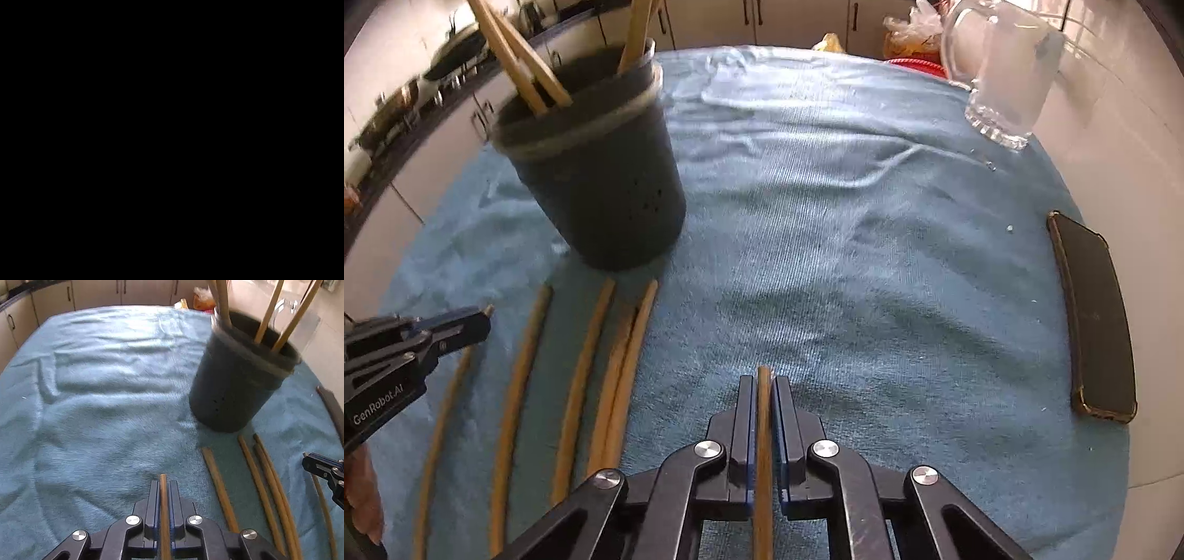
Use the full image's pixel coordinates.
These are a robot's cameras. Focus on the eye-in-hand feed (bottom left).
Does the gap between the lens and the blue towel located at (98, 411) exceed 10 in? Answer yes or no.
No.
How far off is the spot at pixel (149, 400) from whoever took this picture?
7.2 in.
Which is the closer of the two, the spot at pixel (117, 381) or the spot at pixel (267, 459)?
The spot at pixel (267, 459).
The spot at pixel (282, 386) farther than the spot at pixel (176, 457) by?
4.2 in.
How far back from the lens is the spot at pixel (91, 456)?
5.4 in.
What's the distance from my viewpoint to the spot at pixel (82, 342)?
9.5 in.
